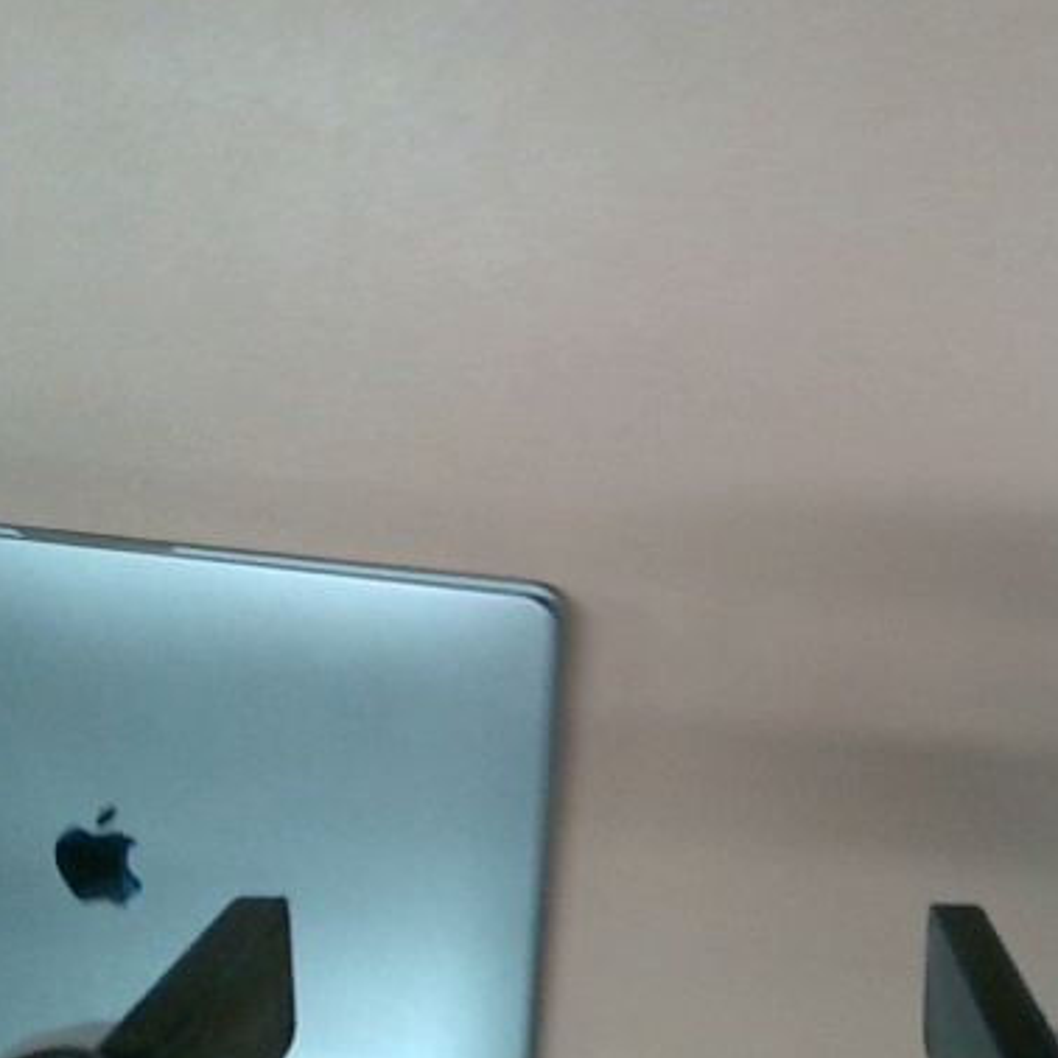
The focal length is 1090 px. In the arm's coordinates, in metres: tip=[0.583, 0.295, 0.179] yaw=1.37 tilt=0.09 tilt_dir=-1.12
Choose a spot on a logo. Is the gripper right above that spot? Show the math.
Logo: at (88, 857)
Where the gripper would land: (691, 620)
Gap right in the image ≈ -0.207 m
Gap up in the image ≈ -0.081 m
Image right, in the arm's axes = (cos(yaw), sin(yaw)) = (cos(1.37), sin(1.37)) = (0.199, 0.980)
Image up, in the arm's axes = (-sin(yaw), cos(yaw)) = (-0.980, 0.199)
Move = gap right × image right + gap up × image up = -0.207 × (0.199, 0.980) + (-0.081) × (-0.980, 0.199) = (0.038, -0.219) m
Target = tip + move = (0.583, 0.295) + (0.038, -0.219) = (0.621, 0.076) m
Distance to move = √(0.038² + (-0.219)²) = 0.222 m
Lined up (within 0.02 m)? 0.222 ≥ 0.02, so no
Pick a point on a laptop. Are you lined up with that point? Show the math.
Laptop: at (71, 740)
Where the gripper would land: (691, 620)
Gap right in the image ≈ -0.207 m
Gap up in the image ≈ -0.039 m
Image right, in the arm's axes = (cos(yaw), sin(yaw)) = (cos(1.37), sin(1.37)) = (0.199, 0.980)
Image up, in the arm's axes = (-sin(yaw), cos(yaw)) = (-0.980, 0.199)
Move = gap right × image right + gap up × image up = -0.207 × (0.199, 0.980) + (-0.039) × (-0.980, 0.199) = (-0.003, -0.211) m
Target = tip + move = (0.583, 0.295) + (-0.003, -0.211) = (0.580, 0.084) m
Distance to move = √((-0.003)² + (-0.211)²) = 0.211 m
Lined up (within 0.02 m)? 0.211 ≥ 0.02, so no
